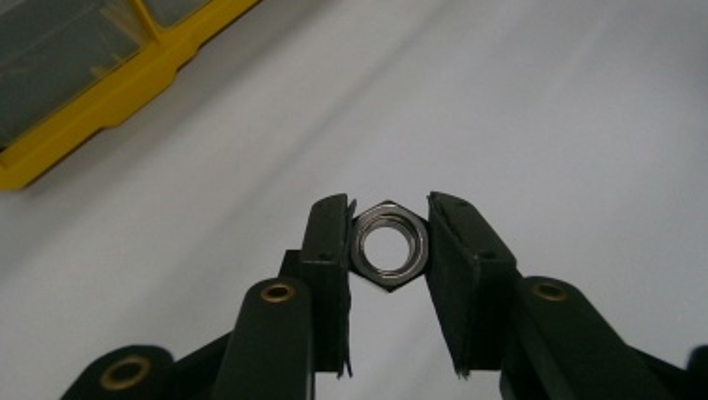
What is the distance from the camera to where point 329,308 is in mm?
76

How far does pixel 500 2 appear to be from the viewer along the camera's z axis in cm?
31.8

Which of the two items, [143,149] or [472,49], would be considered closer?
[143,149]

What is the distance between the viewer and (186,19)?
28.2 centimetres

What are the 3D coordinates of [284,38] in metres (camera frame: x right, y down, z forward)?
(-0.052, -0.121, 0.306)

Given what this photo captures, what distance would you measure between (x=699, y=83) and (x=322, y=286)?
0.323 metres

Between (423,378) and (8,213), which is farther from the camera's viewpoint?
(8,213)

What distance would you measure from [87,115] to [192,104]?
0.064m

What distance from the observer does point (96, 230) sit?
9.42 inches

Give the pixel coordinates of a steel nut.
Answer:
(391, 246)

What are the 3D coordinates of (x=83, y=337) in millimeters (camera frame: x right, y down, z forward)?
(-144, 73, 211)

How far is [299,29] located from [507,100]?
0.531 ft

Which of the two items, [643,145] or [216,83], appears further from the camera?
[216,83]

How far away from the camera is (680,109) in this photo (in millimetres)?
267

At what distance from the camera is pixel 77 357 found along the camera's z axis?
207 millimetres

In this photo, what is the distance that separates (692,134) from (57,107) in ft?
1.298

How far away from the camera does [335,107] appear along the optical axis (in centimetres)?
27.6

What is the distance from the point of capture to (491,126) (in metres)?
0.266
